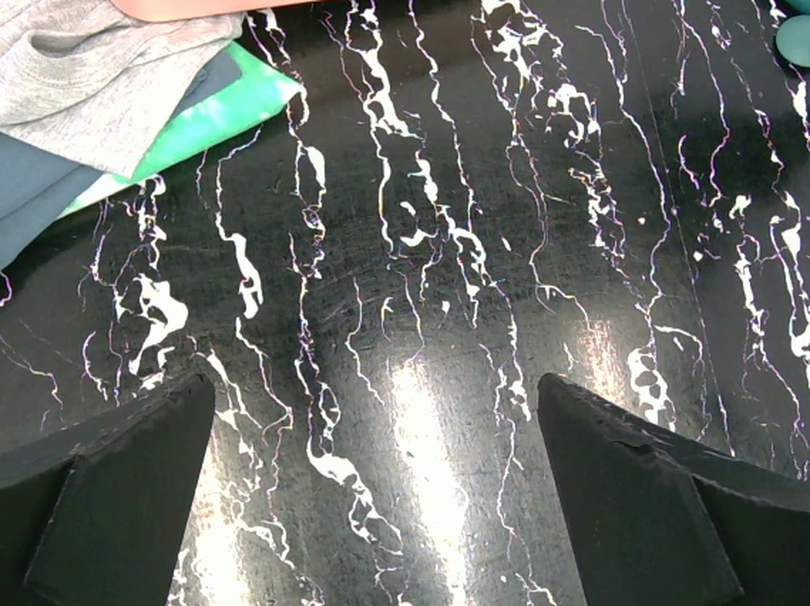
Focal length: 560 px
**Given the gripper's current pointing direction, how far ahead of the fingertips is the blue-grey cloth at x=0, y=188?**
Approximately 5.9 in

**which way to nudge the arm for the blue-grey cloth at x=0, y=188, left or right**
Left

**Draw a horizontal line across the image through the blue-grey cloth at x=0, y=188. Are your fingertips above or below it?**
Below

